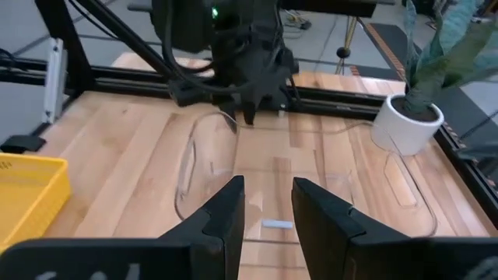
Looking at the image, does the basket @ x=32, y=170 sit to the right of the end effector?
no
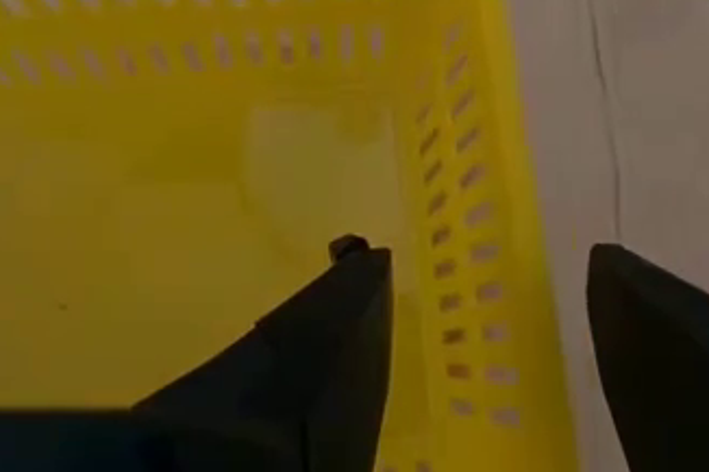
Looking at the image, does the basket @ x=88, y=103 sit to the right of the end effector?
no
